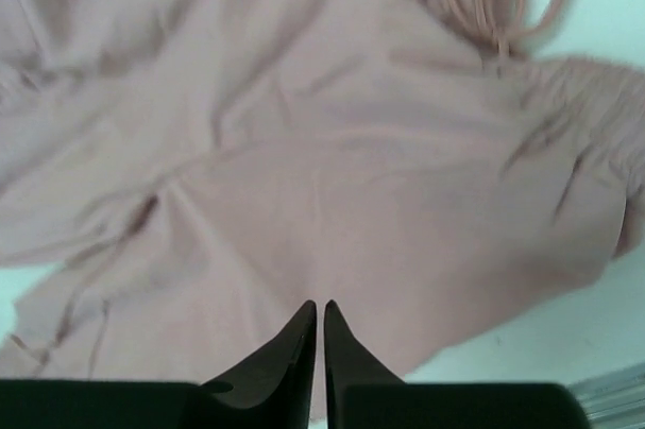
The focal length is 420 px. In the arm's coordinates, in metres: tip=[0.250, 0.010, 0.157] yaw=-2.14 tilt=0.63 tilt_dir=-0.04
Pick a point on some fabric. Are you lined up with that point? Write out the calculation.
Fabric: pixel (224, 161)
Spot straight below the gripper: (405, 214)
Error right in the image: about -0.138 m
Error up in the image: about 0.029 m
Image right, in the arm's axes = (cos(yaw), sin(yaw)) = (cos(-2.14), sin(-2.14)) = (-0.539, -0.842)
Image up, in the arm's axes = (-sin(yaw), cos(yaw)) = (0.842, -0.539)
Move = error right * image right + error up * image up = -0.138 * (-0.539, -0.842) + 0.029 * (0.842, -0.539) = (0.099, 0.101) m
Goal = tip + move = (0.250, 0.010) + (0.099, 0.101) = (0.349, 0.111) m
Length of the move = sqrt(0.099^2 + 0.101^2) = 0.141 m
Lined up (within 0.02 m)? 0.141 >= 0.02, so no
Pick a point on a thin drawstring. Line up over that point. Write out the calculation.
Thin drawstring: pixel (501, 34)
Spot straight below the gripper: (405, 214)
Error right in the image: about 0.047 m
Error up in the image: about 0.106 m
Image right, in the arm's axes = (cos(yaw), sin(yaw)) = (cos(-2.14), sin(-2.14)) = (-0.539, -0.842)
Image up, in the arm's axes = (-sin(yaw), cos(yaw)) = (0.842, -0.539)
Move = error right * image right + error up * image up = 0.047 * (-0.539, -0.842) + 0.106 * (0.842, -0.539) = (0.064, -0.097) m
Goal = tip + move = (0.250, 0.010) + (0.064, -0.097) = (0.314, -0.087) m
Length of the move = sqrt(0.064^2 + (-0.097)^2) = 0.116 m
Lined up before the move (within 0.02 m)? 0.116 >= 0.02, so no
